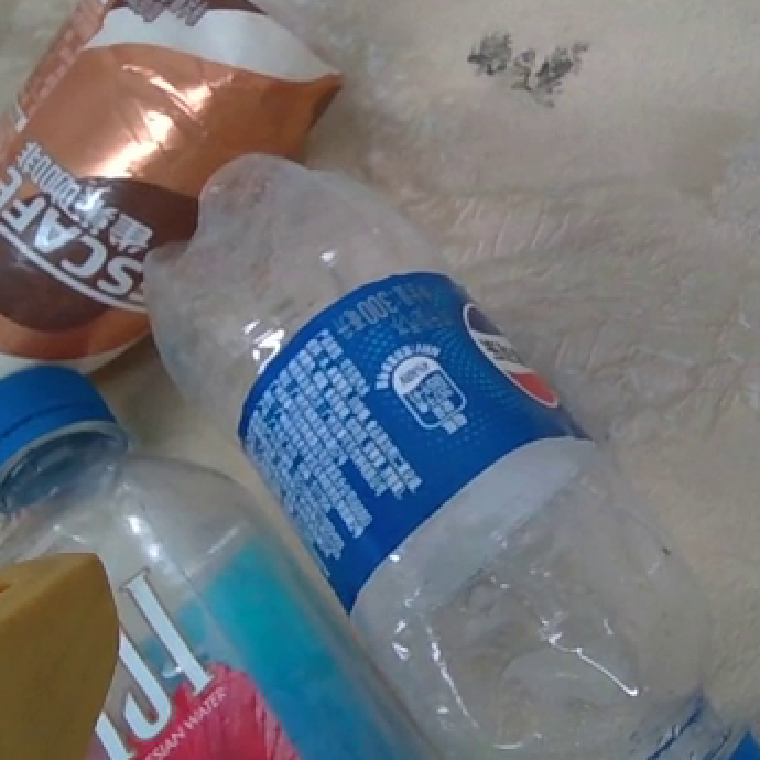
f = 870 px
Operator: In this shot, which object is farther from the gripper's fingertips, the coffee bottle at (x=93, y=199) or the blue label?
A) the blue label
B) the coffee bottle
Robot: B) the coffee bottle
Operator: Is the blue-capped bottle at (x=181, y=642) within 0.04 metres of the gripper's fingertips, taking the shortest straight path?
A) Yes
B) No
Robot: B) No
